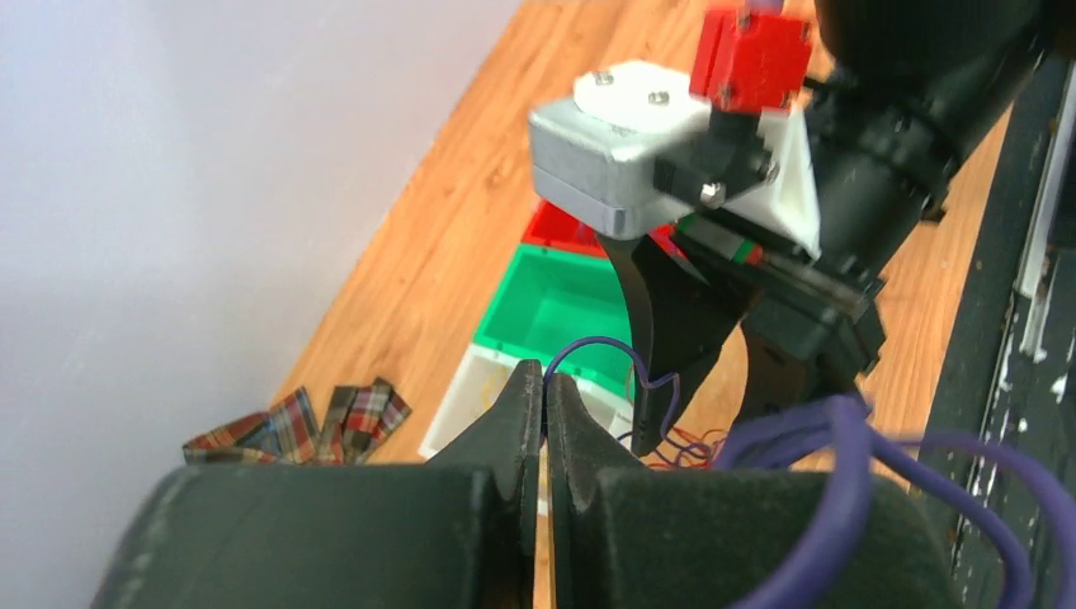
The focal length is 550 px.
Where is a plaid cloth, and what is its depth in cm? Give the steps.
Position in the image: (274, 437)
Endpoints: (184, 445), (406, 416)
Span in the image = sqrt((406 - 184)^2 + (445 - 416)^2) = 224 px
Actual span ≈ 27.5 cm
Distance from the camera = focal length * actual span / span in the image = 550 * 27.5 / 224 = 67.5 cm
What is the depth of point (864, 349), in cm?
18.0
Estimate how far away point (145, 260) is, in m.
0.566
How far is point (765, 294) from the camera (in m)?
0.161
